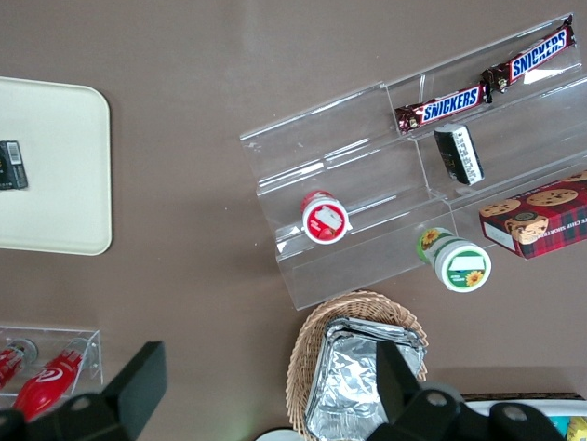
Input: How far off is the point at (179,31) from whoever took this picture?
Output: Close to 51.3 centimeters.
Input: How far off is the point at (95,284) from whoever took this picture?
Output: Close to 61.2 centimeters.
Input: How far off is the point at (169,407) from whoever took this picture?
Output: Close to 67.8 centimeters.
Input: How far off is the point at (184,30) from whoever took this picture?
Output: Close to 51.3 centimeters.
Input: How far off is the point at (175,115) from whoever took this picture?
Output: Close to 54.4 centimeters.
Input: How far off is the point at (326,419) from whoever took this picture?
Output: Close to 57.1 centimeters.
